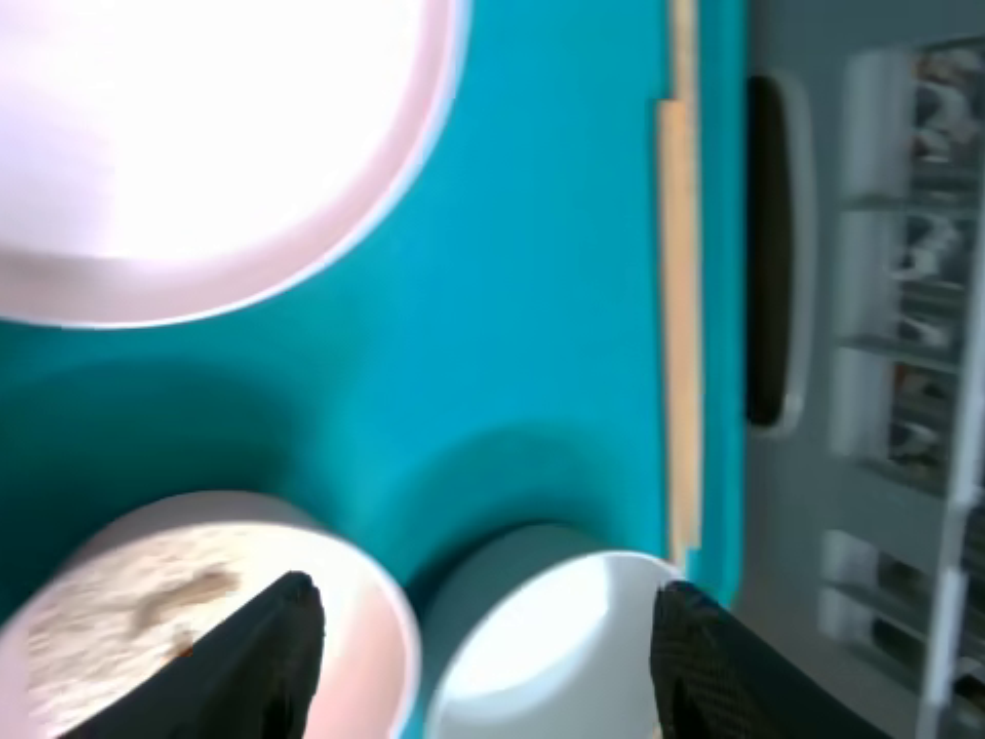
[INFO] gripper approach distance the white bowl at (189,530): 3.0 inches
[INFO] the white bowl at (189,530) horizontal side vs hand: left
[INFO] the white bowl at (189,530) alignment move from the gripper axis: 3.3 inches to the left, 1.9 inches down
